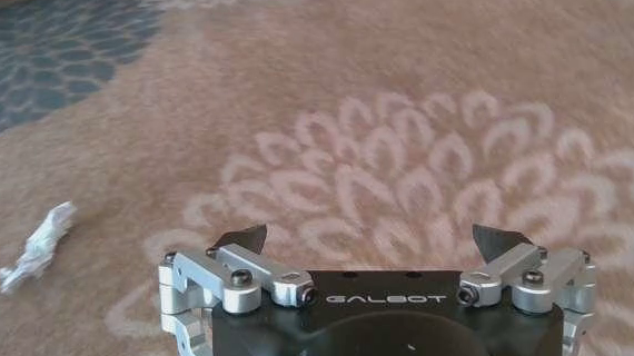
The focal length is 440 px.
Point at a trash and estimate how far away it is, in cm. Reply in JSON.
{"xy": [38, 245], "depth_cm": 34.3}
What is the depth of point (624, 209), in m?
0.336
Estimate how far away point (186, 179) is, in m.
0.401
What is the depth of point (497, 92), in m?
0.448
